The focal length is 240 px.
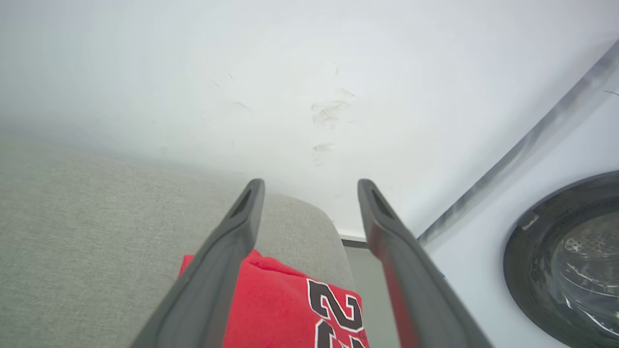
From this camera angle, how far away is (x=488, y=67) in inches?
19.23

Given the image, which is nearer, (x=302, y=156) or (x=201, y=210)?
(x=201, y=210)

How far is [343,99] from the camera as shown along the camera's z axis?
49.7 cm

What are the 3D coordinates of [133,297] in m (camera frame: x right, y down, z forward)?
(-0.164, 0.119, 0.216)

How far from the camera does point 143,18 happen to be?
372 mm

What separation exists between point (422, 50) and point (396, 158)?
0.256m

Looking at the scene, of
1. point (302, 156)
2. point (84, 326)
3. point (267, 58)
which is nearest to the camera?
point (84, 326)

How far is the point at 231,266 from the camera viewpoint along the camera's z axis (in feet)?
0.234

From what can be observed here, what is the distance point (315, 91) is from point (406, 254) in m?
0.450

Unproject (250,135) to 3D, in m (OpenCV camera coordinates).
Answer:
(-0.127, -0.081, 0.525)

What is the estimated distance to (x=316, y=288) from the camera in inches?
10.53

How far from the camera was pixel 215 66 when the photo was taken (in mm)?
432

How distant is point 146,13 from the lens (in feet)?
1.213

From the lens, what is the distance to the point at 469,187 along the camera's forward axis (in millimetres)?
724

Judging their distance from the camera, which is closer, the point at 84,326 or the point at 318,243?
the point at 84,326

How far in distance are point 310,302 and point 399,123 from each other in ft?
1.461

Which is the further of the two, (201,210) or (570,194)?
(570,194)

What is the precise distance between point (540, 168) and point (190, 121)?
32.41 inches

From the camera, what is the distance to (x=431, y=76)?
487 millimetres

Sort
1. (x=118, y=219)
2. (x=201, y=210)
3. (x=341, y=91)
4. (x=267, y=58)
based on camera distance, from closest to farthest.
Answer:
(x=118, y=219)
(x=201, y=210)
(x=267, y=58)
(x=341, y=91)

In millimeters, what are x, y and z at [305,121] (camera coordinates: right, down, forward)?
(-4, -111, 518)

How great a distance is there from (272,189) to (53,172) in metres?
0.416

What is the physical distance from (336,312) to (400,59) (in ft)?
1.478
